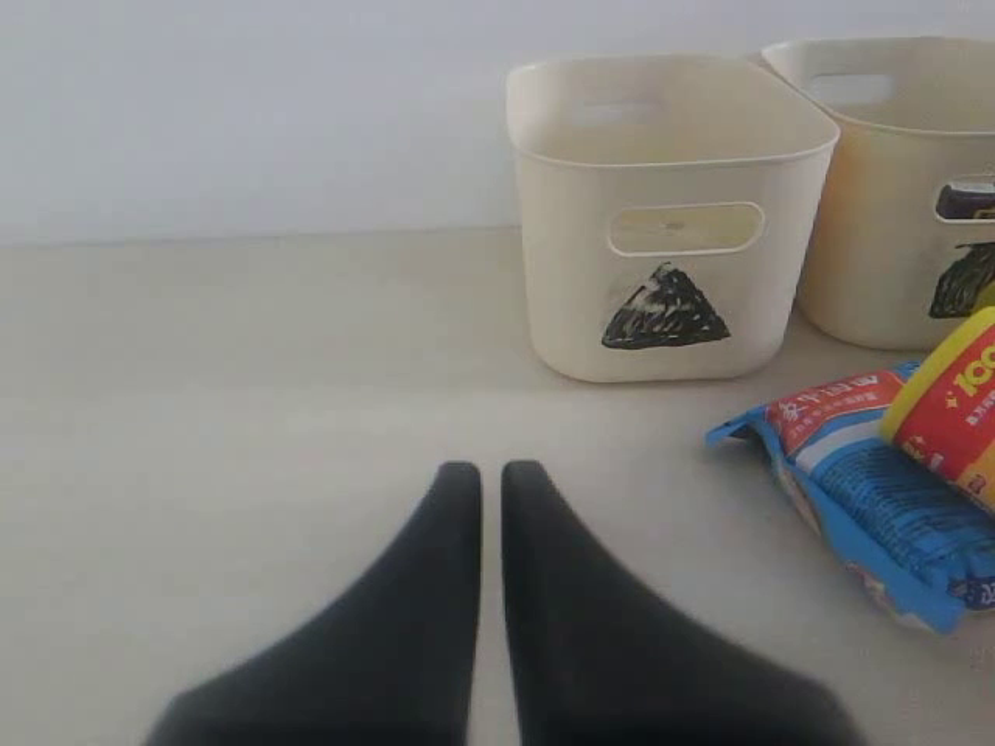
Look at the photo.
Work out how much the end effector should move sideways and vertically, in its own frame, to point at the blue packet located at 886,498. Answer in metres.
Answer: The alignment correction needed for the blue packet located at 886,498 in the gripper's own frame is 0.155 m right and 0.096 m down.
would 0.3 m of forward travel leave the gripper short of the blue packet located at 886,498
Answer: No
